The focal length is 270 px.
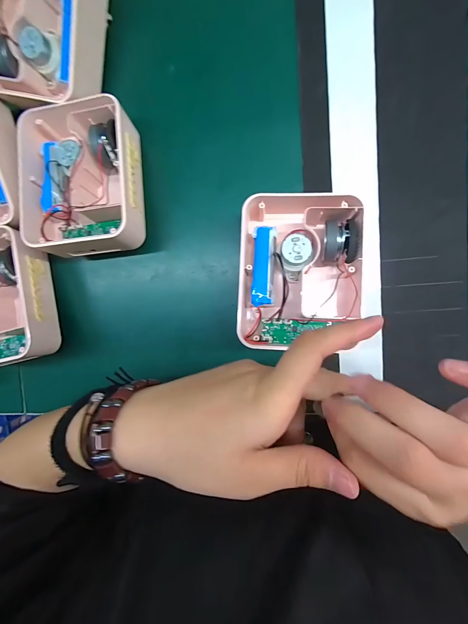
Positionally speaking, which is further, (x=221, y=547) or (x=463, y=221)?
(x=463, y=221)

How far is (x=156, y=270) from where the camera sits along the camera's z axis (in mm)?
283

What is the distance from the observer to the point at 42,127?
250mm

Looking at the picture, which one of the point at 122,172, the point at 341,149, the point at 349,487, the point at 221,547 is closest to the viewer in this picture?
the point at 349,487

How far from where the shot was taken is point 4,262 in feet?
0.814

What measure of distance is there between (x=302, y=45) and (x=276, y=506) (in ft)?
1.231

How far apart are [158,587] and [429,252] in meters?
0.312

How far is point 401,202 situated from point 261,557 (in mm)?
288

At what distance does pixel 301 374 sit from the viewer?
13.3 centimetres

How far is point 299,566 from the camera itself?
0.497 feet

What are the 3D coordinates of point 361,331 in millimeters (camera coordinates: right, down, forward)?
(65, 10, 137)

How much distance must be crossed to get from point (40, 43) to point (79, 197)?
0.449 ft

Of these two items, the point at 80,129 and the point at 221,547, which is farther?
the point at 80,129

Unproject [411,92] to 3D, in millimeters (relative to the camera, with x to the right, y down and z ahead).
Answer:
(155, -191, 235)

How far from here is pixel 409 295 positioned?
9.91 inches

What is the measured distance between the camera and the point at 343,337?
13.6 centimetres

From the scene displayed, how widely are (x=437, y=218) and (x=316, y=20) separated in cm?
20.8

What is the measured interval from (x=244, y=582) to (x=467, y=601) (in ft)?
0.416

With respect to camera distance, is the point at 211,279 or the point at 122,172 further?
the point at 211,279

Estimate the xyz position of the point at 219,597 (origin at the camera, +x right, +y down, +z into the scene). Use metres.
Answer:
(-0.007, 0.146, 0.138)

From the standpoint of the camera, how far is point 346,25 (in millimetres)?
240

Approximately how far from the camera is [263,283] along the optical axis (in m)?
0.231

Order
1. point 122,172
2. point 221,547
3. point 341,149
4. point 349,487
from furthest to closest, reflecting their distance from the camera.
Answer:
point 341,149 → point 122,172 → point 221,547 → point 349,487
